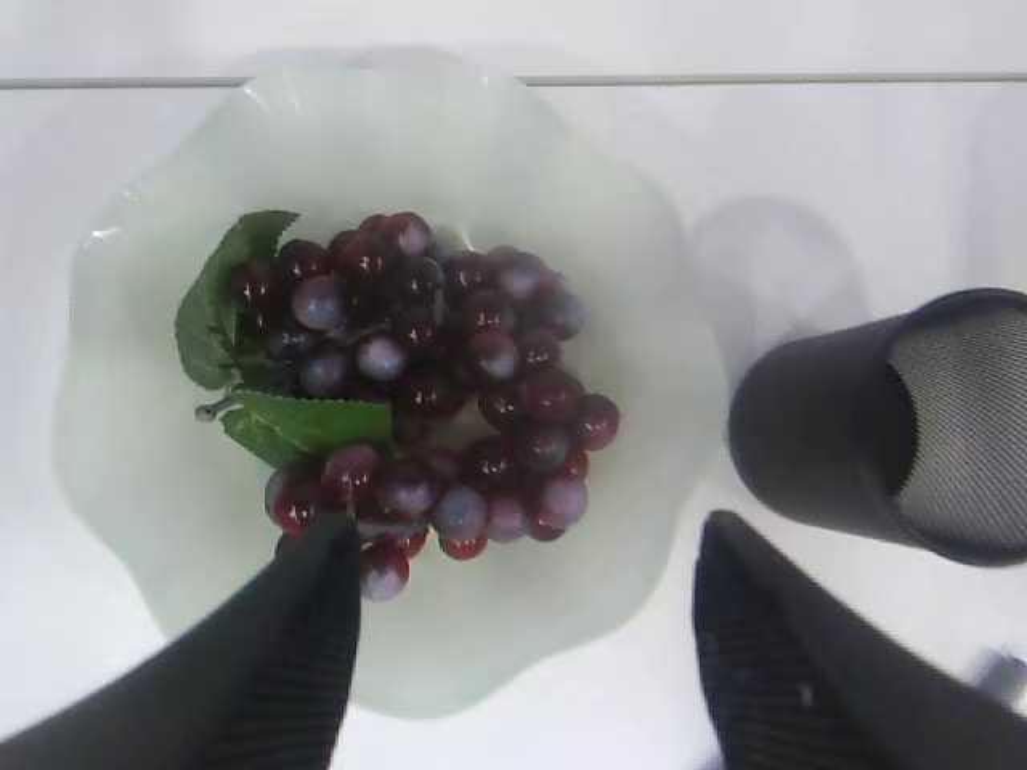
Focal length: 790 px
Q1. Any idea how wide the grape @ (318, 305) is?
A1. 17 mm

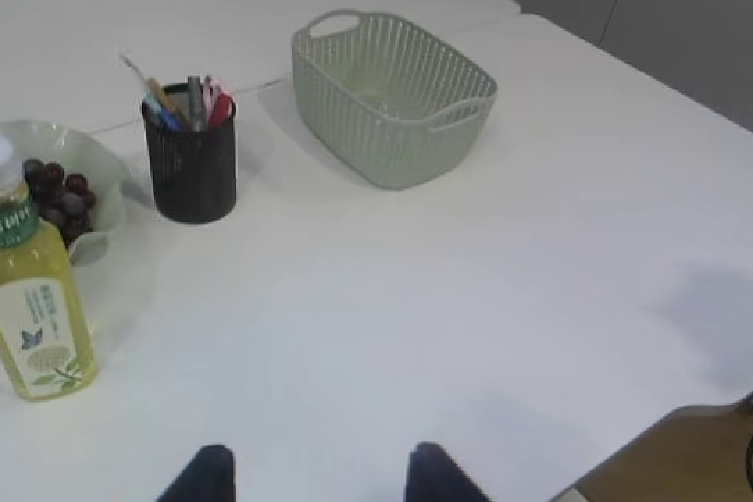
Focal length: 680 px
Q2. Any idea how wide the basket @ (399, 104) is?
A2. 223 mm

